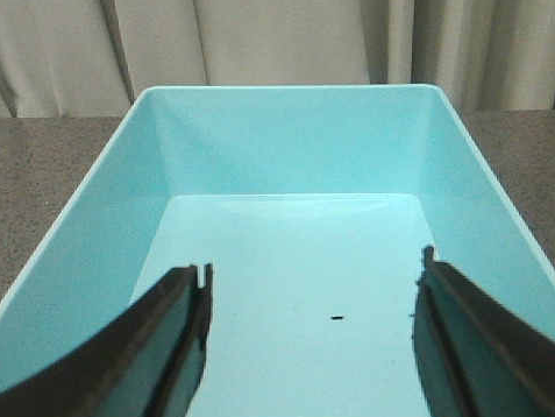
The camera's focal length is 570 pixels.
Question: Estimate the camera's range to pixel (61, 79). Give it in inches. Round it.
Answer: roughly 25 in

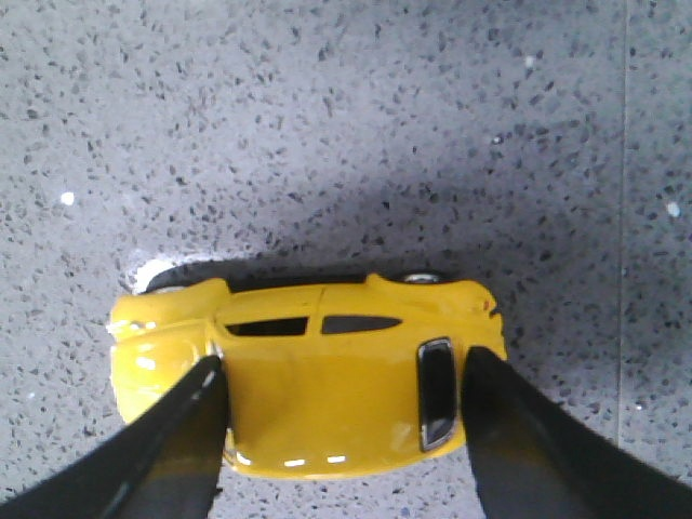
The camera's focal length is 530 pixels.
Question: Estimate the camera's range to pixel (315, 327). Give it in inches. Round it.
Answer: roughly 5 in

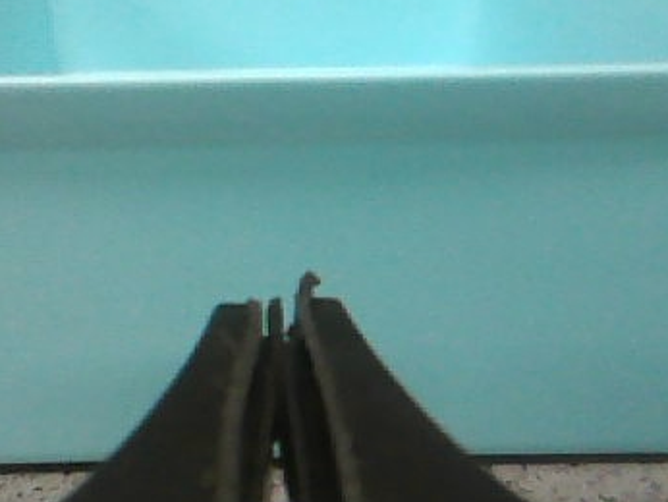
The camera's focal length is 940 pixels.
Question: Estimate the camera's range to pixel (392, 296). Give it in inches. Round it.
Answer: roughly 8 in

